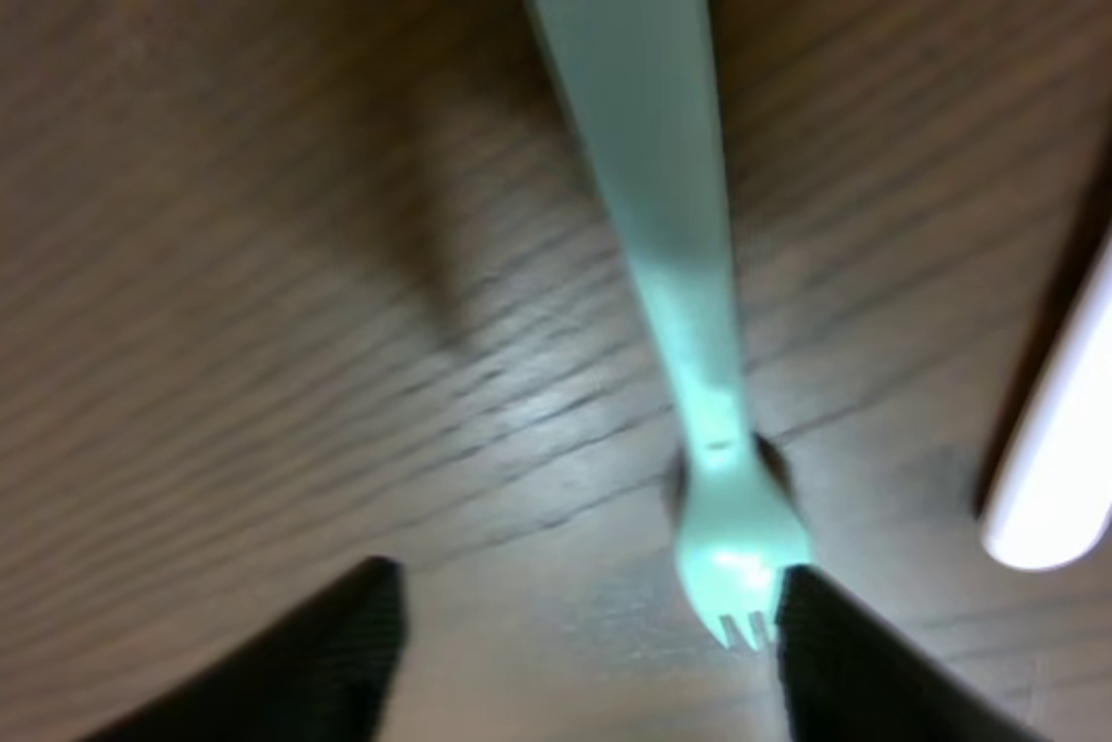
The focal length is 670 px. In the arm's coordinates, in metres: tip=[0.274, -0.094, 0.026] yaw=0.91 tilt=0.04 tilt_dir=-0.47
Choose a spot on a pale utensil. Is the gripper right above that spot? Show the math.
Pale utensil: at (627, 44)
Spot straight below the gripper: (585, 454)
Gap right in the image ~ 0.005 m
Gap up in the image ~ 0.071 m
Image right, in the arm's axes = (cos(yaw), sin(yaw)) = (cos(0.91), sin(0.91)) = (0.614, 0.790)
Image up, in the arm's axes = (-sin(yaw), cos(yaw)) = (-0.790, 0.614)
Move = gap right * image right + gap up * image up = 0.005 * (0.614, 0.790) + 0.071 * (-0.790, 0.614) = (-0.053, 0.048) m
New position = tip + move = (0.274, -0.094) + (-0.053, 0.048) = (0.221, -0.046) m
Length of the move = sqrt((-0.053)**2 + 0.048**2) = 0.072 m
Lined up (within 0.02 m)? 0.072 >= 0.02, so no
